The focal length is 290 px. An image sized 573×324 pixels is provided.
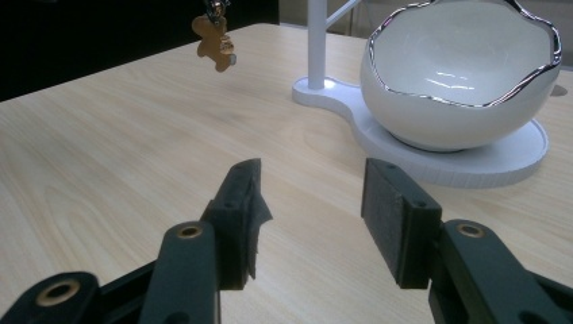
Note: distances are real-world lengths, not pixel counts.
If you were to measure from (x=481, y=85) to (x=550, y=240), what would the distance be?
0.13 metres

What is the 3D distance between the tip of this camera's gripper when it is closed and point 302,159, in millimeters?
151

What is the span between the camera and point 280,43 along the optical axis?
21.29 inches

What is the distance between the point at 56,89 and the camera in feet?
1.34

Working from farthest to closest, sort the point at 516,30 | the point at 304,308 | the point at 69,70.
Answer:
the point at 69,70
the point at 516,30
the point at 304,308

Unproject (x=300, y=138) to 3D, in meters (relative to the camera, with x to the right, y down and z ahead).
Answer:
(0.015, -0.023, 0.291)

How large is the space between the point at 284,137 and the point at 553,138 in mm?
253

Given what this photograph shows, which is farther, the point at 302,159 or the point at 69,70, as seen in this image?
the point at 69,70

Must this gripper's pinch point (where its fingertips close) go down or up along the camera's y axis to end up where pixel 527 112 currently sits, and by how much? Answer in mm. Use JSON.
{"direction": "up", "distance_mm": 39}

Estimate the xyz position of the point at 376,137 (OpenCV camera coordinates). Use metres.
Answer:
(0.081, -0.022, 0.263)

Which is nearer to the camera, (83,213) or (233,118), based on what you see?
(83,213)

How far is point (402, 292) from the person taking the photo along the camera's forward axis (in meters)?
0.17

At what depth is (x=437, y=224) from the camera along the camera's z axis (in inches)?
2.81

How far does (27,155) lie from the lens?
0.937ft

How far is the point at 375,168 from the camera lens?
0.304 ft

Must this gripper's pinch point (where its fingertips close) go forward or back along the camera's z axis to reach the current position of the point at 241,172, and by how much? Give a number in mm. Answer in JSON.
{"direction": "back", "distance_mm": 20}

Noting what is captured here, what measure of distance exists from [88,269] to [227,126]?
7.09 inches

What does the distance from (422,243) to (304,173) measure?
0.580ft

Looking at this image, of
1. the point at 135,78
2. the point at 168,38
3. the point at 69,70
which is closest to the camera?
the point at 135,78

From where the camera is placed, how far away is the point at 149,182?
24.8 cm

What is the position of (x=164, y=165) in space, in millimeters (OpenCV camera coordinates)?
(-110, 3, 266)

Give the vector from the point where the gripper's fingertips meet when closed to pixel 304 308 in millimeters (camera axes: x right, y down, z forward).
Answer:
(1, 74, 47)

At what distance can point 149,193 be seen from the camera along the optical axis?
0.24 metres

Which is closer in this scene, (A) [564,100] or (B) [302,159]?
(B) [302,159]

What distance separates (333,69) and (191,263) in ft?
1.36

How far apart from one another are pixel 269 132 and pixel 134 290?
245 mm

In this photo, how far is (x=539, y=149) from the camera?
0.787ft
